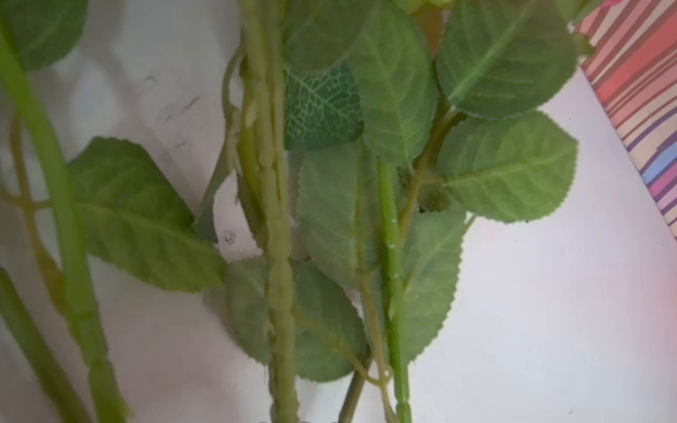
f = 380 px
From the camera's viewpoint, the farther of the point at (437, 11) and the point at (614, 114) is the point at (614, 114).
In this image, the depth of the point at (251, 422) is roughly 11 cm.
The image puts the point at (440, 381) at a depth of 16 cm.
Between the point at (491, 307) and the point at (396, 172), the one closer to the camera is the point at (396, 172).
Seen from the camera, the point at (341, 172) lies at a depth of 11 cm.
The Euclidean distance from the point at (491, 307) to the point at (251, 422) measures 13 cm.
